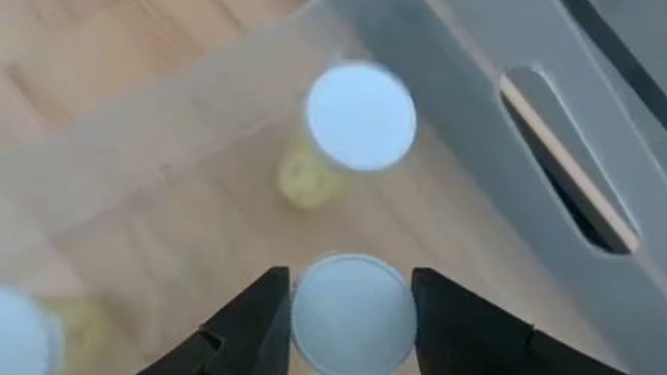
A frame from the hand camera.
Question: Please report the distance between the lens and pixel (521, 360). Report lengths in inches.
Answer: 2.6 in

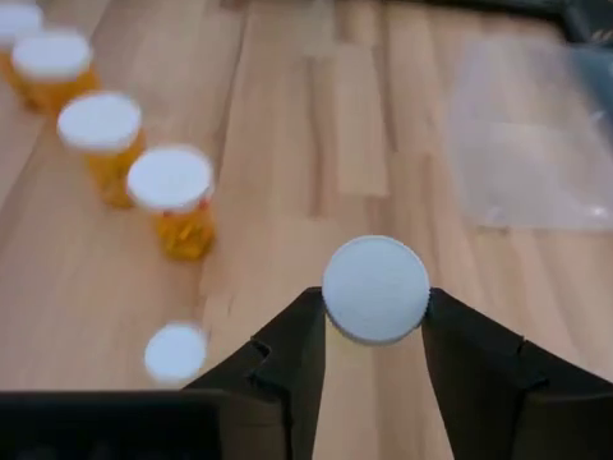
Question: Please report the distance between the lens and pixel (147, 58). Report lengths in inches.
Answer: 15.5 in

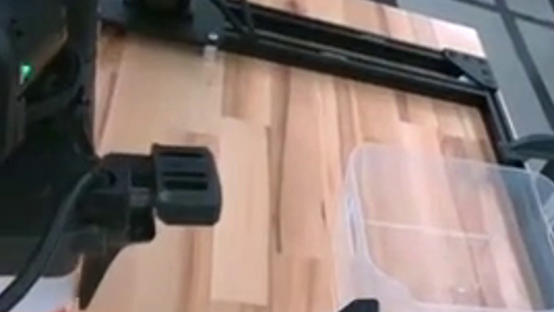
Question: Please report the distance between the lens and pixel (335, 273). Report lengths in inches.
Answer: 21.1 in

